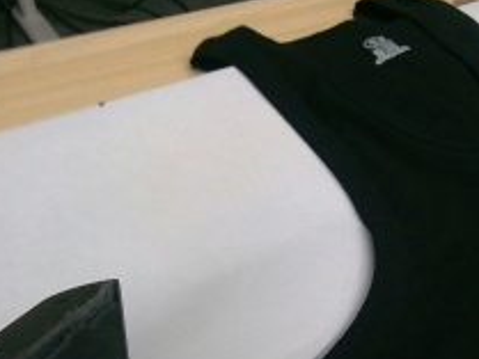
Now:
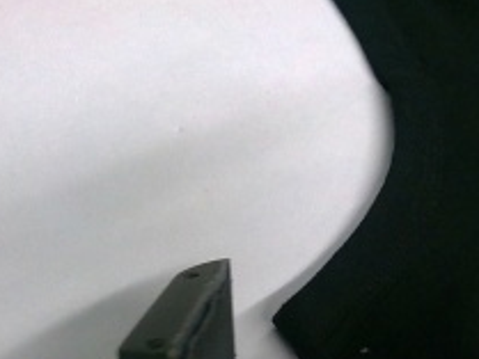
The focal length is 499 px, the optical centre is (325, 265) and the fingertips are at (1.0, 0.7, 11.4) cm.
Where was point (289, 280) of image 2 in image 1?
out of view
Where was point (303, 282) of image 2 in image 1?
out of view
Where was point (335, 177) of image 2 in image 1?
[333, 296]
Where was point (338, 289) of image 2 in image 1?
out of view
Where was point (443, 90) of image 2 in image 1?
[409, 227]
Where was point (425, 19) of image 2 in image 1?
[396, 178]
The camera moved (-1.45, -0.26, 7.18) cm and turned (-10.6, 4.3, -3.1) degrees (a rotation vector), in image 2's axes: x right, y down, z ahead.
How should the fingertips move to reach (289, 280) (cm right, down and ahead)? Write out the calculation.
In image 1: out of view, so can't triangulate
Depth ≈ 12.7 cm
Right of the camera = (x - centre x) × depth / focal length = (289 - 325) × 12.7 / 499 = -0.9 cm
Down from the camera = (y - centre y) × depth / focal length = (280 - 265) × 12.7 / 499 = 0.4 cm
From the fingertips = (right, down, depth) - fingertips = (-0.9, 0.4, 12.7) - (1.0, 0.7, 11.4) = (-1.9, -0.3, 1.3) cm
Between the fingers? maybe
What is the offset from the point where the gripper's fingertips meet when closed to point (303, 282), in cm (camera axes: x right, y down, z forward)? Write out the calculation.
In image 1: out of view, so can't triangulate
Depth ≈ 12.8 cm
Right of the camera = (x - centre x) × depth / focal length = (303 - 325) × 12.8 / 499 = -0.6 cm
Down from the camera = (y - centre y) × depth / focal length = (282 - 265) × 12.8 / 499 = 0.4 cm
From the fingertips = (right, down, depth) - fingertips = (-0.6, 0.4, 12.8) - (1.0, 0.7, 11.4) = (-1.6, -0.3, 1.4) cm
Between the fingers? maybe
